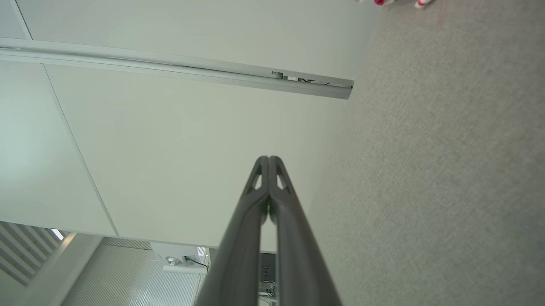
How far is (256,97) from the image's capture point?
27.21 inches

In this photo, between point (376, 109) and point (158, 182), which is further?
point (158, 182)

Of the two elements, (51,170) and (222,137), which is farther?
(51,170)

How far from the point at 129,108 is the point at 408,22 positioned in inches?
32.53

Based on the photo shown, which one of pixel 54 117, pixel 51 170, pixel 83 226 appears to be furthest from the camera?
pixel 83 226

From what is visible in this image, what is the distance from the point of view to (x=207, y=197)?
0.975 m

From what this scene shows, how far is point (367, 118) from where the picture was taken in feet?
0.972

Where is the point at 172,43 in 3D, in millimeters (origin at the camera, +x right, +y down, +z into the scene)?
(-293, -316, 608)

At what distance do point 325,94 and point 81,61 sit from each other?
78.9 cm

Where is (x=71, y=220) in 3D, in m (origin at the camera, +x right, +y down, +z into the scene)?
(-1.099, 0.382, 1.093)

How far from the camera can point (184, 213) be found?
104.4cm

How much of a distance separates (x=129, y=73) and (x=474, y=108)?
0.821 m

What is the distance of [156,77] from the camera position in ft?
2.178

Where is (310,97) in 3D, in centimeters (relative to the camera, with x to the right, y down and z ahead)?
(12.5, -17.4, 68.6)

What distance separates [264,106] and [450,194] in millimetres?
606

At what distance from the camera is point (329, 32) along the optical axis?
0.579 meters

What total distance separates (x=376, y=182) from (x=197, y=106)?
0.634 m

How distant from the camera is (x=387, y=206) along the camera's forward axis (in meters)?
0.223

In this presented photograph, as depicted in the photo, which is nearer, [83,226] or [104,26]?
[104,26]

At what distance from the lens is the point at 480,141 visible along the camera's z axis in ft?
0.449

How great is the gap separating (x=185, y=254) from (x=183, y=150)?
0.722 meters

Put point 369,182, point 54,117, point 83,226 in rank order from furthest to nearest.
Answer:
1. point 83,226
2. point 54,117
3. point 369,182

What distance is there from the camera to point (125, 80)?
2.201 feet
